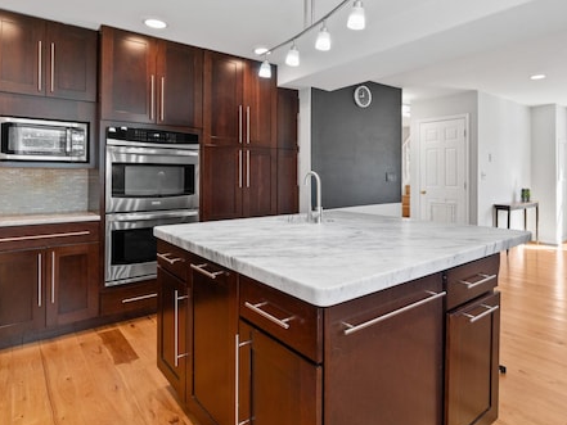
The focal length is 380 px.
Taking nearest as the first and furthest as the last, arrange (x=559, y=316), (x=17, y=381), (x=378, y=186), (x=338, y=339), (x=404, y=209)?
(x=338, y=339) → (x=17, y=381) → (x=559, y=316) → (x=378, y=186) → (x=404, y=209)

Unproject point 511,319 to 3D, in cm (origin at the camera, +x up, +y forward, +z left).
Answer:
(-89, 310, -191)

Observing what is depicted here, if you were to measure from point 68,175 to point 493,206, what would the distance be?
5402 mm

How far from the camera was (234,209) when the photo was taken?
12.8ft

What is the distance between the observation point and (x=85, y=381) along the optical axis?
246 cm

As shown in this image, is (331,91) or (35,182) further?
(331,91)

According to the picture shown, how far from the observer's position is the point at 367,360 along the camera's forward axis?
3.97ft

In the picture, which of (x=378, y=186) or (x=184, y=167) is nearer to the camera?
(x=184, y=167)

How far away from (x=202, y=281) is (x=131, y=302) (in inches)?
77.8

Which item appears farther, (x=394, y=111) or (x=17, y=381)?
(x=394, y=111)

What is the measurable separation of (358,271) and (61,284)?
271 centimetres

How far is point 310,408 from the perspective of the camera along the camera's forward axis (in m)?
1.12

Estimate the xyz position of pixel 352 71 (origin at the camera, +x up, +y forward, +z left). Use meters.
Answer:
(1.33, 3.49, -0.66)

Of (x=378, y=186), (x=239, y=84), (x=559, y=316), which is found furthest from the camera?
(x=378, y=186)

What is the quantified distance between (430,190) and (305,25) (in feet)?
13.3

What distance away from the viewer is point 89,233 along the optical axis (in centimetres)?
318

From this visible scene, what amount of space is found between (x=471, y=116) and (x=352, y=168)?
2.19m

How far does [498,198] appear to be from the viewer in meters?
5.62

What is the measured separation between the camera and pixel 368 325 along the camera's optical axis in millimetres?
1182

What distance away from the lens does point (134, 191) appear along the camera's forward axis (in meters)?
3.37

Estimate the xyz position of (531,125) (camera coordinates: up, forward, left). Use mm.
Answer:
(1553, 6343, -4415)

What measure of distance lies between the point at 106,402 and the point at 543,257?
564 centimetres

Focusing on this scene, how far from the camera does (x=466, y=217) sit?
5489mm
